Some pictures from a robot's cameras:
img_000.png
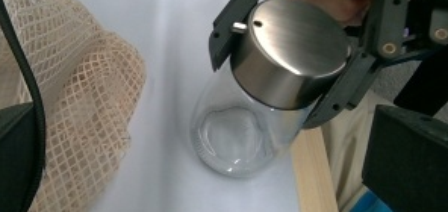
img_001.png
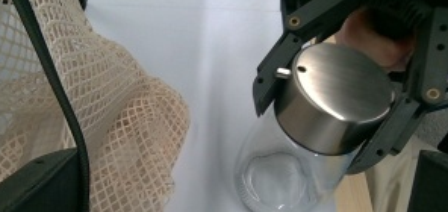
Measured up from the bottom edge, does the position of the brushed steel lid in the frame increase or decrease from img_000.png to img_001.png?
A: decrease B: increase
A

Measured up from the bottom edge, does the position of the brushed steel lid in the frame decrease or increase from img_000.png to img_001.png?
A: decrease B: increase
A

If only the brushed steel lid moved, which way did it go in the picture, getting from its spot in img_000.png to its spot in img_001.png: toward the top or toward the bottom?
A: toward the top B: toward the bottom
B

